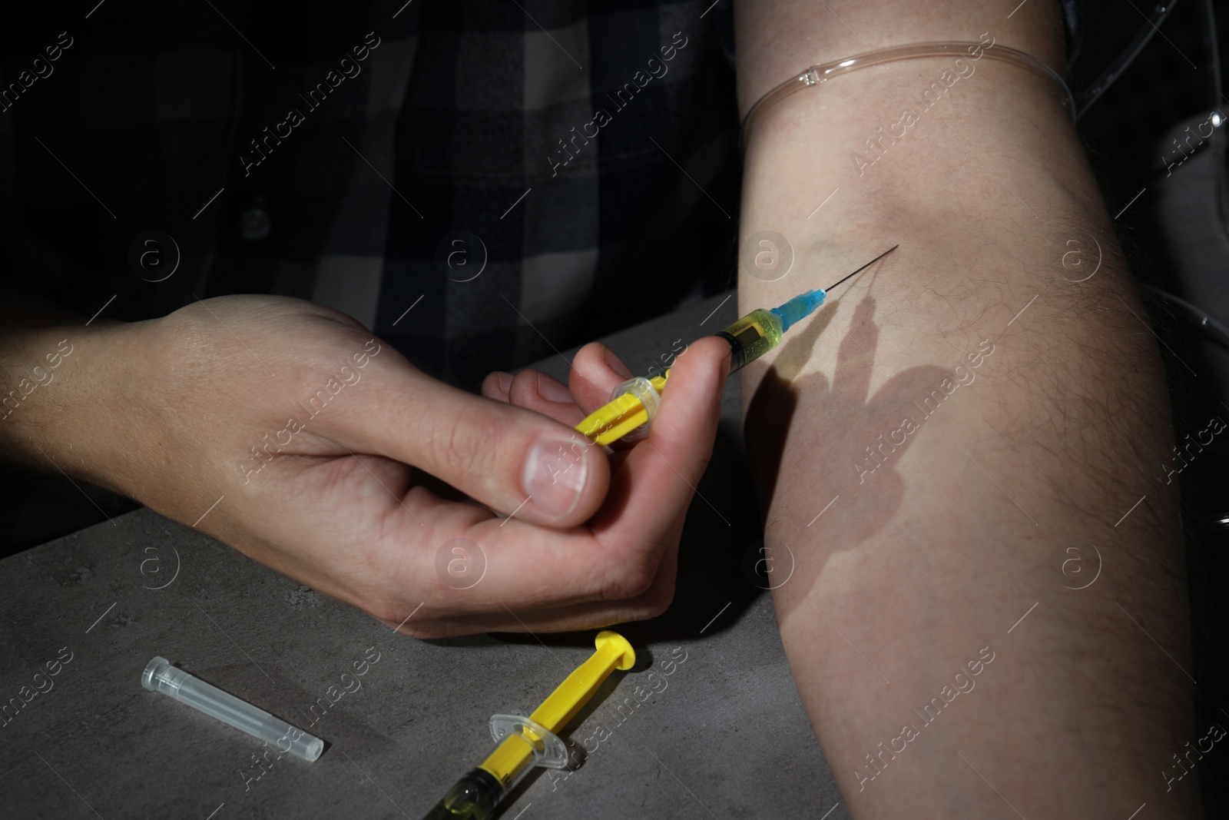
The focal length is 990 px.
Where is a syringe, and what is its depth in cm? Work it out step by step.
Position in the image: (743, 350)
Edges: (587, 434), (899, 245)
Span in the image = sqrt((899 - 587)^2 + (434 - 245)^2) = 365 px
Real span: about 7.8 cm
Depth = focal length * real span / span in the image = 990 * 7.8 / 365 = 21.2 cm
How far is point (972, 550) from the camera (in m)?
0.20
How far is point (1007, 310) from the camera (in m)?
0.23
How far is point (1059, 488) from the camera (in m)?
0.20
